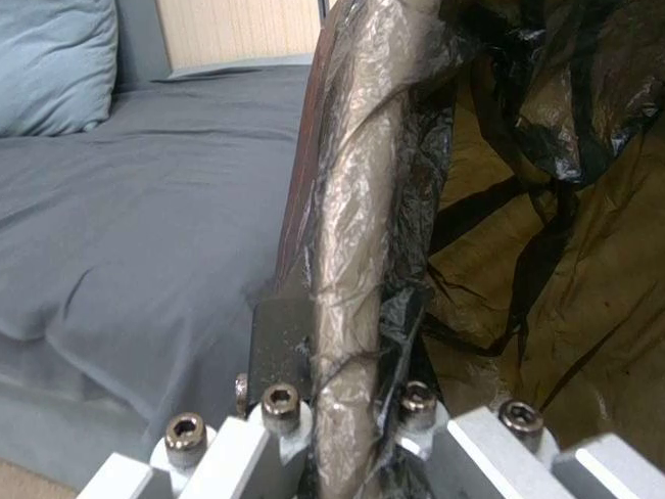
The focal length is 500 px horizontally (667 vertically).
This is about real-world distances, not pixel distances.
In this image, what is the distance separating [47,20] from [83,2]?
3.02 inches

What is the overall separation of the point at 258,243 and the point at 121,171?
313 mm

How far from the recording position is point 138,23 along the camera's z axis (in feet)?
3.537

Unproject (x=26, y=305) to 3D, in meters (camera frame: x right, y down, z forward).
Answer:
(-0.328, 0.045, 0.503)

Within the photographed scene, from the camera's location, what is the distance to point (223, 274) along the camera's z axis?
1.649ft

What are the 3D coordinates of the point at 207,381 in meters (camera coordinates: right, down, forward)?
(-0.119, 0.094, 0.465)

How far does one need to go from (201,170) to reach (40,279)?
0.248m

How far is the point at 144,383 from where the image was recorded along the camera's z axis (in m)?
0.467

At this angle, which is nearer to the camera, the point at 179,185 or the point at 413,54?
the point at 413,54

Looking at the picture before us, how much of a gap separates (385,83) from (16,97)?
1.065 metres

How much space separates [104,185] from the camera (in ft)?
2.293

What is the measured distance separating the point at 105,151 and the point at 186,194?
0.272 metres

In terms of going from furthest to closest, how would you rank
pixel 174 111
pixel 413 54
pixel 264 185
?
1. pixel 174 111
2. pixel 264 185
3. pixel 413 54

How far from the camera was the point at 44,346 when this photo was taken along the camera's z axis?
509 millimetres

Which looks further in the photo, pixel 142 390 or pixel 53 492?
pixel 53 492

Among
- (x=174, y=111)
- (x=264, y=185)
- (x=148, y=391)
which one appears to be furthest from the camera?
(x=174, y=111)

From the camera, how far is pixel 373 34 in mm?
111

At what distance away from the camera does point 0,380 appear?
0.613 metres

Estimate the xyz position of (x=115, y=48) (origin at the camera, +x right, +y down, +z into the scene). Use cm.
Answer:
(-45.4, -31.5, 100.3)

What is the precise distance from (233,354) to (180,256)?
0.110 m

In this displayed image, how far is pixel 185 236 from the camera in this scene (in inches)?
22.07

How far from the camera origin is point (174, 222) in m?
0.589

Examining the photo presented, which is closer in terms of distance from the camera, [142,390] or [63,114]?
[142,390]
